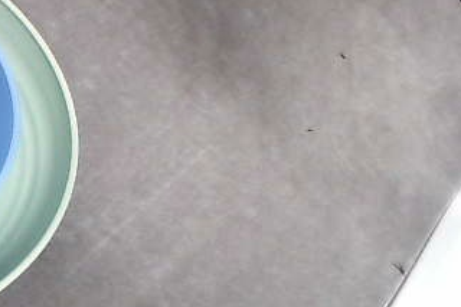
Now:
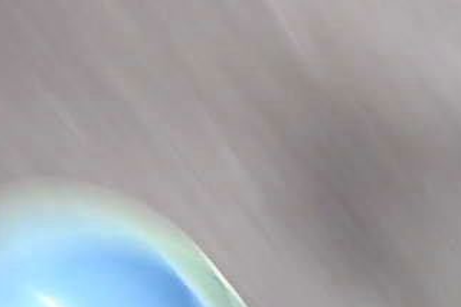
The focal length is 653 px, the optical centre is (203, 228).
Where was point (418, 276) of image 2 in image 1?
[281, 89]
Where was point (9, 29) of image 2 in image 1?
out of view
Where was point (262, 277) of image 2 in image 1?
[107, 69]
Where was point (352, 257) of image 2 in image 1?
[213, 59]
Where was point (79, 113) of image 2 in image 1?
out of view
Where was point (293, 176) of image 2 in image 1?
out of view
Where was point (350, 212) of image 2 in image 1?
[217, 5]
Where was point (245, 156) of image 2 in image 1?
out of view
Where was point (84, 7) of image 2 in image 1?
out of view
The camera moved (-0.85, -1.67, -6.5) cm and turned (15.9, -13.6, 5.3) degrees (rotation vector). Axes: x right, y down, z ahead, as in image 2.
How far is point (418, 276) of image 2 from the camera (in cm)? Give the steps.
Same point in image 1: (281, 89)
Lens distortion: small
With the camera's turn undone = (281, 89) rotated by (-15.9, 13.6, -5.3) degrees = (438, 256)
Disparity in x = 438 - 418 = 20 px
Pixels from centre = 438 - 203 = 235 px
Depth = (focal length * move right - pixels from centre * move ahead) / disparity = (653 * (-0.85) - 235 * (-6.5)) / 20 = (-555.05 - (-1527.5)) / 20 = 972.45 / 20 = 48.6 cm
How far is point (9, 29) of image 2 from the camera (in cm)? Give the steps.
Same point in image 1: out of view, so can't triangulate
Estimated depth ≈ 55.1 cm
